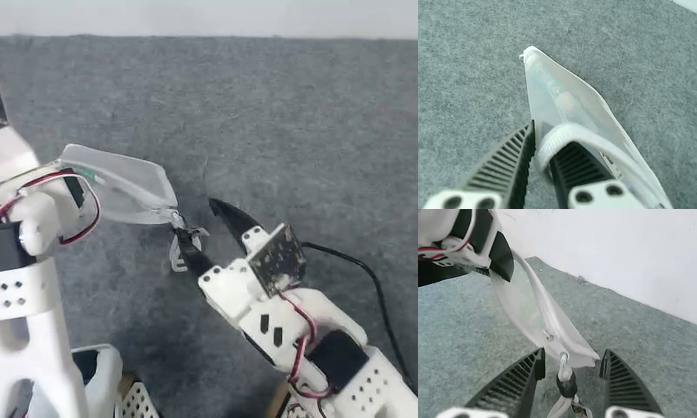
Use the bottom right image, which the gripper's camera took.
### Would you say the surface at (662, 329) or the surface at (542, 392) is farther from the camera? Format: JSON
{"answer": "surface at (662, 329)"}

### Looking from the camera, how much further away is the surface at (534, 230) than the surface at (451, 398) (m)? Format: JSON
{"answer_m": 0.401}

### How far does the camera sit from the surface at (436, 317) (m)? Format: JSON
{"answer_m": 0.384}

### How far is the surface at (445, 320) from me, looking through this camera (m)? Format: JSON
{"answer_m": 0.378}

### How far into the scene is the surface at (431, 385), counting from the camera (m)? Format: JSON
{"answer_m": 0.272}

